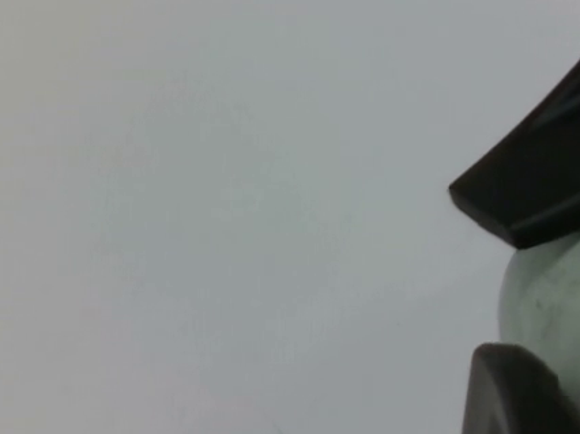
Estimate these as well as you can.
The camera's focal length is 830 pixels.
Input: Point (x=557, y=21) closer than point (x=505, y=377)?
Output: Nope
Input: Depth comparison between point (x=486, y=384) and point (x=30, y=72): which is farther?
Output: point (x=30, y=72)
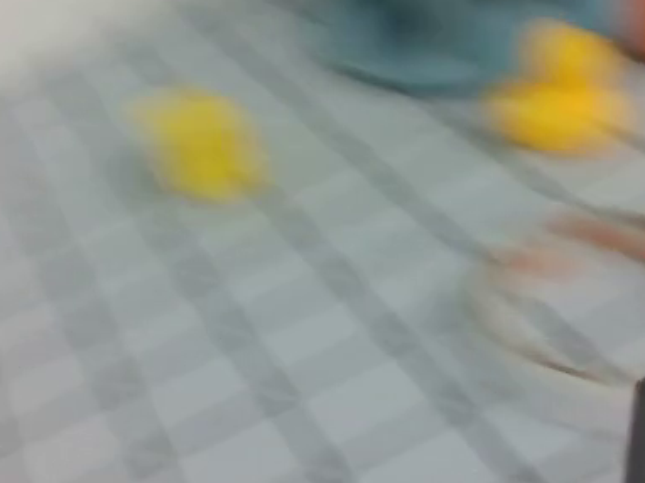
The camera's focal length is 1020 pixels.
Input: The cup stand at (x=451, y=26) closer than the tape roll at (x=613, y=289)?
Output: Nope
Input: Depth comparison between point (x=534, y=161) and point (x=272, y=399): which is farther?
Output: point (x=534, y=161)
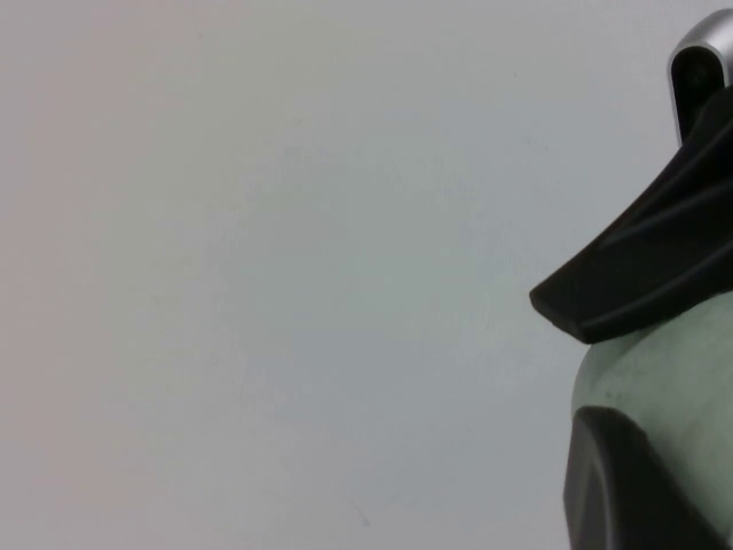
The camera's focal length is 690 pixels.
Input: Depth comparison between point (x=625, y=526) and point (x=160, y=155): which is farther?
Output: point (x=160, y=155)
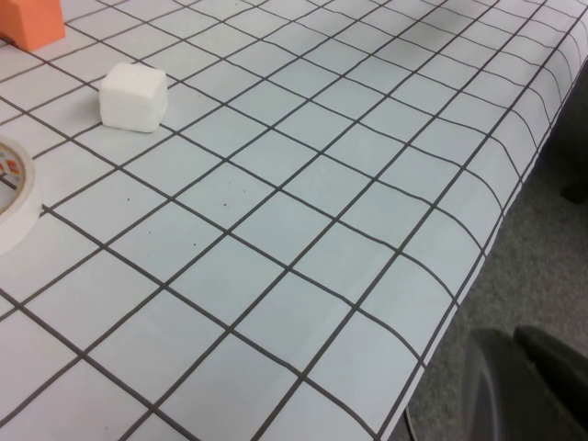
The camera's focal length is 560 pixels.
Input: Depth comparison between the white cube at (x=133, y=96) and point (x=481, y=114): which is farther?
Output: point (x=481, y=114)
